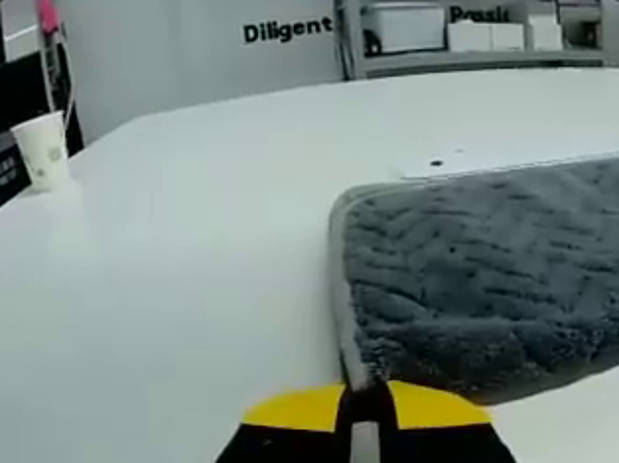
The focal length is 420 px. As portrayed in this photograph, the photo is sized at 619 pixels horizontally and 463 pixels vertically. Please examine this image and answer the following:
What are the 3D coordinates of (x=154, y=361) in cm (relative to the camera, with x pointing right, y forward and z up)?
(-6.6, 16.2, -5.5)

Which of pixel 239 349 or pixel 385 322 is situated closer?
pixel 385 322

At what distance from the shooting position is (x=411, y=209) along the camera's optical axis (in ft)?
0.712

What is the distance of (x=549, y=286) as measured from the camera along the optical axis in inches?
5.67

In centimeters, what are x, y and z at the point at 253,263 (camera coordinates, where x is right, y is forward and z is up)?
(-3.1, 22.6, -1.7)

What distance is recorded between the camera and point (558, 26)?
6.587 feet

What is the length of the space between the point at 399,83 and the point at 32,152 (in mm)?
635

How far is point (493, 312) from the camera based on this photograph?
13.8cm

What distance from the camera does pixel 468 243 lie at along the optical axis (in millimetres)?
181

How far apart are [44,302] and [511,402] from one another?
24.5 centimetres

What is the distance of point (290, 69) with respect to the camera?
242.7cm

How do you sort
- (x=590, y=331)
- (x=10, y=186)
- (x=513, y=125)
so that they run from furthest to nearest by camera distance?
(x=10, y=186) > (x=513, y=125) > (x=590, y=331)

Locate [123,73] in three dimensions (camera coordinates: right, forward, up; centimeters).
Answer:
(-118.6, 227.7, 94.3)

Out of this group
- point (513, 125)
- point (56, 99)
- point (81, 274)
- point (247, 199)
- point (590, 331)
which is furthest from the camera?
point (56, 99)

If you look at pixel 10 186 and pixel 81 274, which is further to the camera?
pixel 10 186

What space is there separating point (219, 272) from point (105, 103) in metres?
2.587

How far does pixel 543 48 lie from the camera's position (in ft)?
6.714

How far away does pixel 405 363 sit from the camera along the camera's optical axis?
0.414 feet

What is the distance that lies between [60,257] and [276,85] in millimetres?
2385

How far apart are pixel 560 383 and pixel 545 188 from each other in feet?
0.464

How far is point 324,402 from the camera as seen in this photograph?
102 millimetres

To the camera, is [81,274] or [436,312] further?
[81,274]

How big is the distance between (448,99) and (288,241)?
424mm
